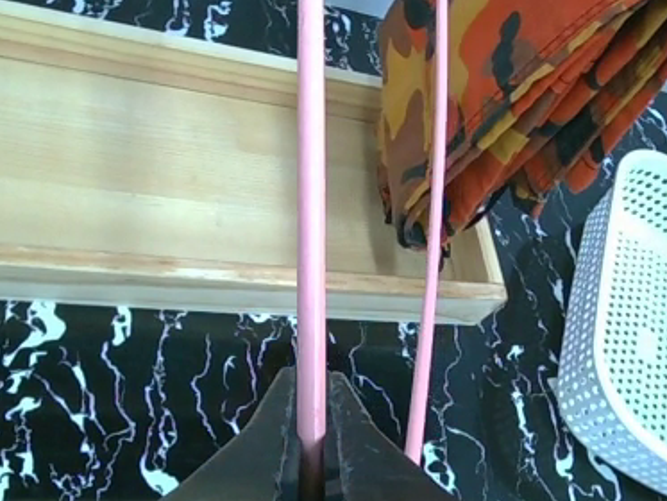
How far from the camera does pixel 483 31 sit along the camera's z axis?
43.6 cm

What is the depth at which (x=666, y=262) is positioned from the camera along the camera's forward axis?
78.9cm

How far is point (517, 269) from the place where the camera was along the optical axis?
0.697m

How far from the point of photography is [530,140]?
1.425 ft

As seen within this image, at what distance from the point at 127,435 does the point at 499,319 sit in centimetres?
35.5

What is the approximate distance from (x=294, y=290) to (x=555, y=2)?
0.268 meters

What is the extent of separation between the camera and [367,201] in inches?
25.76

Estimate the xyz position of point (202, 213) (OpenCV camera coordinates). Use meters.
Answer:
(-0.107, -0.029, 0.577)

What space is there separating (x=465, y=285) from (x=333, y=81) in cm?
22.9

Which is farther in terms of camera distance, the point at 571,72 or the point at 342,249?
the point at 342,249

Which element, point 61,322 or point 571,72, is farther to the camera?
point 61,322

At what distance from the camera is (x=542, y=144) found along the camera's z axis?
0.433 meters

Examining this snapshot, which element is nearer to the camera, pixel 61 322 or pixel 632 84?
pixel 632 84

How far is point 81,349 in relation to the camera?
1.585 ft

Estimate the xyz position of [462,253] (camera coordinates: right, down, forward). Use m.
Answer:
(0.116, 0.003, 0.633)

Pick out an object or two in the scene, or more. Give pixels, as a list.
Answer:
- wire [310,133]

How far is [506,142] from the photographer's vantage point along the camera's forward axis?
16.62 inches

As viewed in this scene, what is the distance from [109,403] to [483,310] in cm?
32.0
